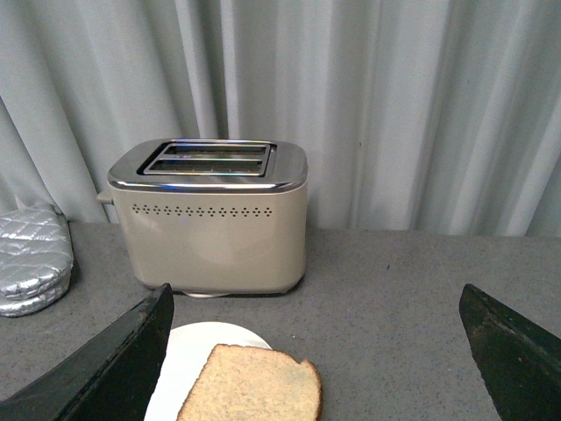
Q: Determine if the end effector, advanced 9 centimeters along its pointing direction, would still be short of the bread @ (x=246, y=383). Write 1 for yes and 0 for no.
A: 1
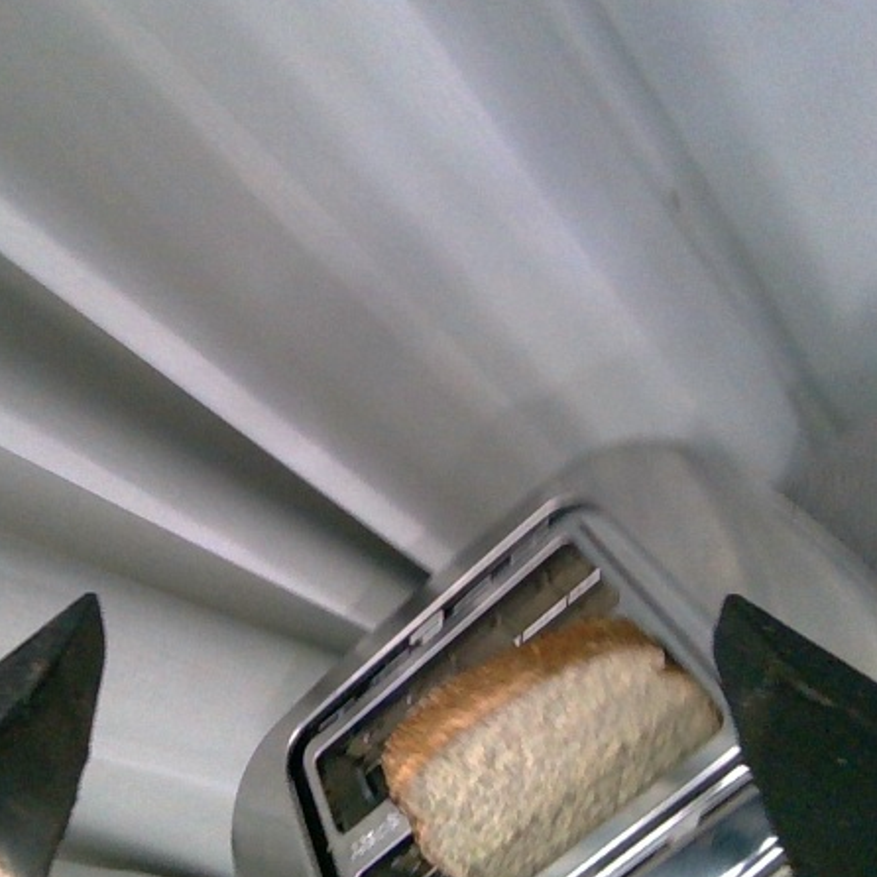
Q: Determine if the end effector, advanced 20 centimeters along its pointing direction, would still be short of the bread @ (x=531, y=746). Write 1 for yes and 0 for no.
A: 0
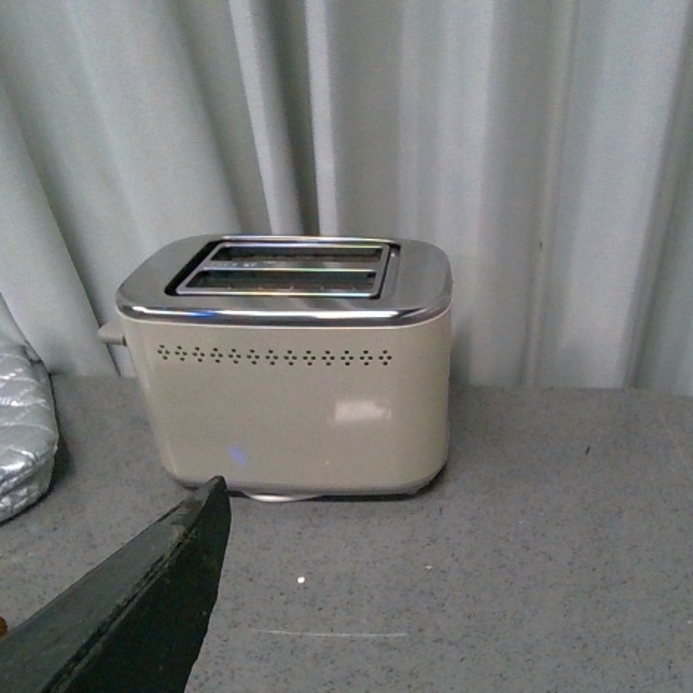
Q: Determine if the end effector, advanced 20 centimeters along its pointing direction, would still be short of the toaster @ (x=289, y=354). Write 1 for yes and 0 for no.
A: 1
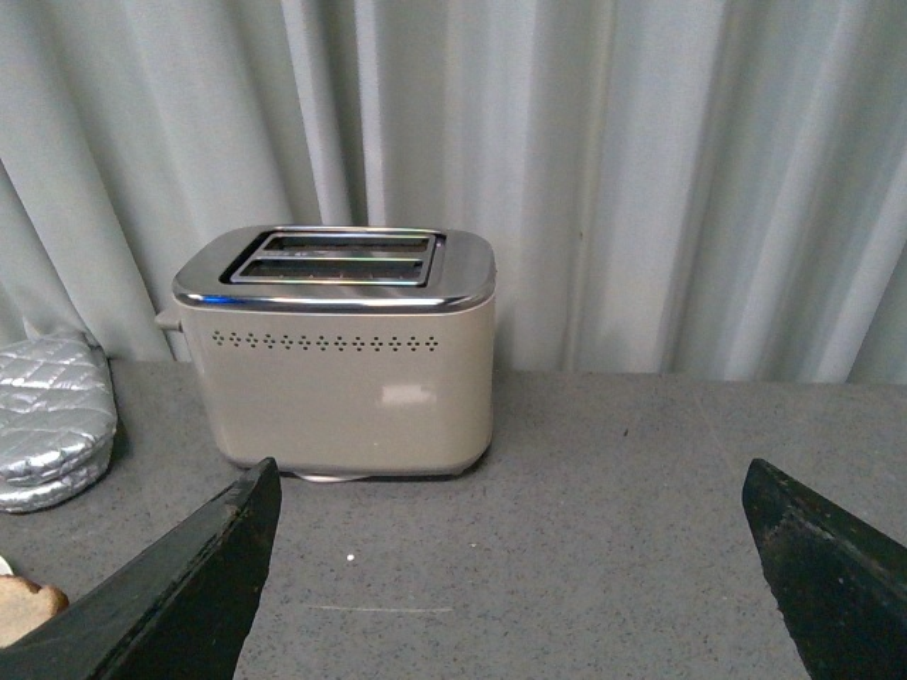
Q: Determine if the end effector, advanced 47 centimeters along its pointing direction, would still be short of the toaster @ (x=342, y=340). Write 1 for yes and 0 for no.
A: 0
